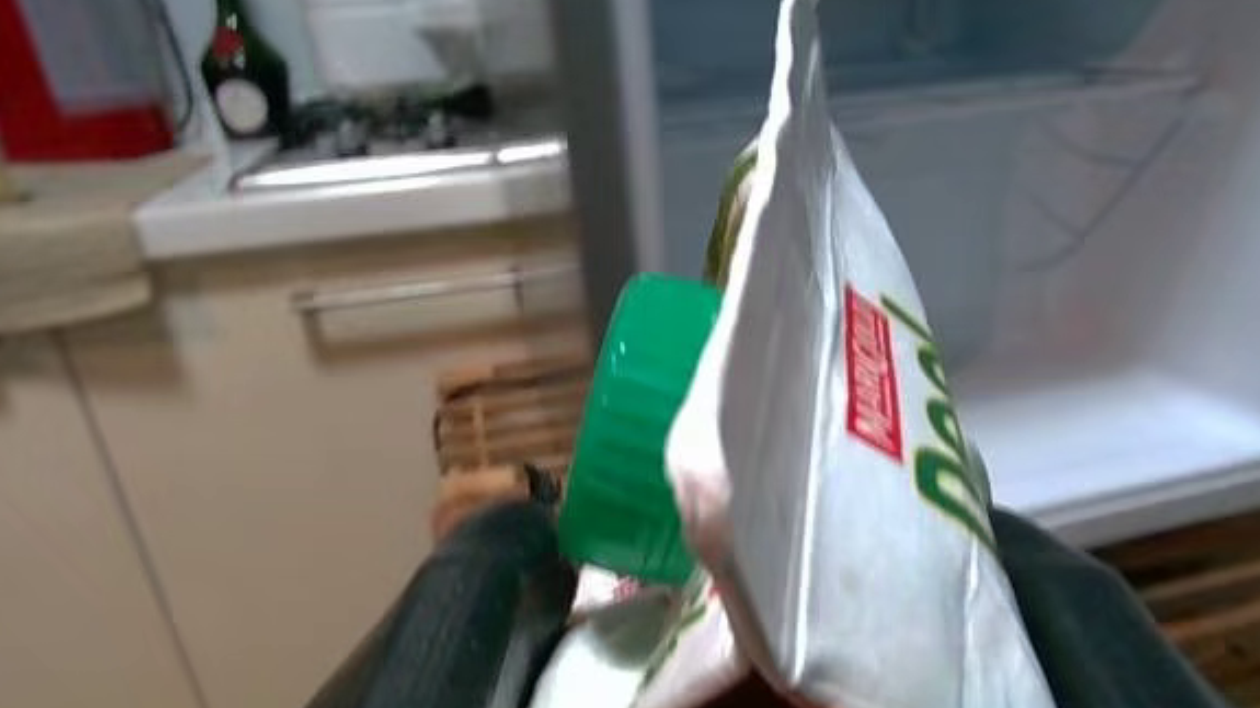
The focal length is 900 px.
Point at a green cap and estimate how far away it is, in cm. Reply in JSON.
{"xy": [616, 524], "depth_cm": 7.9}
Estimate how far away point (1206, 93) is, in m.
0.485
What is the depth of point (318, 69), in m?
0.974
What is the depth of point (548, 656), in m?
0.076
